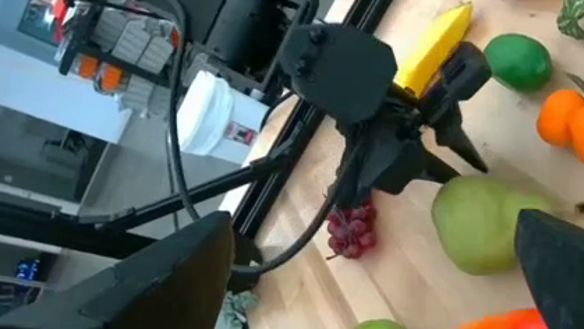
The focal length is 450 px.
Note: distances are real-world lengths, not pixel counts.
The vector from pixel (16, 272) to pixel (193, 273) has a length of 628.1 cm.
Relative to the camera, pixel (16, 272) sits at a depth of 540.5 cm.
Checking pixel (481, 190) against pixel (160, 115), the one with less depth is pixel (481, 190).
